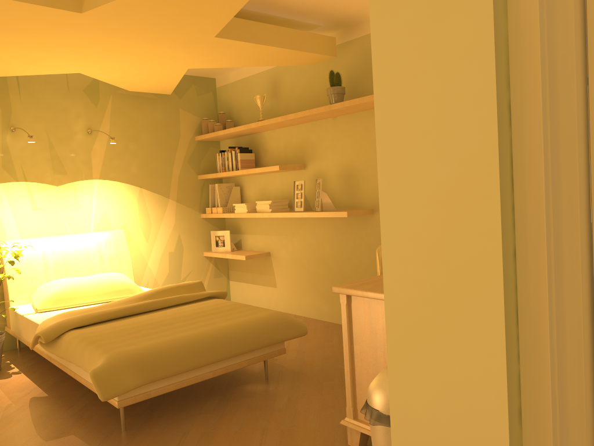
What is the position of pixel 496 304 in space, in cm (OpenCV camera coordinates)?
(45, 18, 116)

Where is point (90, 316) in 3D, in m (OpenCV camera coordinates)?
(-1.23, 0.56, 3.06)

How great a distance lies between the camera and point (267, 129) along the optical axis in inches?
188

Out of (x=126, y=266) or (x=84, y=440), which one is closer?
(x=84, y=440)

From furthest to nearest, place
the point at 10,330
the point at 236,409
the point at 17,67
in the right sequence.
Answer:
the point at 10,330 > the point at 17,67 > the point at 236,409

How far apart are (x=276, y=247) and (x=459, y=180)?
3801 millimetres

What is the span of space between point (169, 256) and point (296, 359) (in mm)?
2126

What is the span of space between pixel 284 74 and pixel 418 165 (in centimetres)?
360

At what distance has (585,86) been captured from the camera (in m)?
1.16

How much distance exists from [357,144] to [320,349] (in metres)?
1.60

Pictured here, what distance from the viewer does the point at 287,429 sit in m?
2.49

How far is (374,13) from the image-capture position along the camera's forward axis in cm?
134

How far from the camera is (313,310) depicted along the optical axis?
462cm

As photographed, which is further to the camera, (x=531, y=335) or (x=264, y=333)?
(x=264, y=333)

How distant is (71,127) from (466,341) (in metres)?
4.21

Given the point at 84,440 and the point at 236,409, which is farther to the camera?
the point at 236,409

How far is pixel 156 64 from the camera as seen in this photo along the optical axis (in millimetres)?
3844

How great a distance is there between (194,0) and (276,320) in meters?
1.80

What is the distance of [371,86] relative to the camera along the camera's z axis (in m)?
3.91

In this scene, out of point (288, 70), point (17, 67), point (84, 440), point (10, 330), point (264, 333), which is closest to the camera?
point (84, 440)

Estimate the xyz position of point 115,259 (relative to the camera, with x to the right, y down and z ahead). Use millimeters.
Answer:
(-1626, 329, 4601)

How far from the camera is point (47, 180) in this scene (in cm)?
438

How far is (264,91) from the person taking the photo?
4873 mm
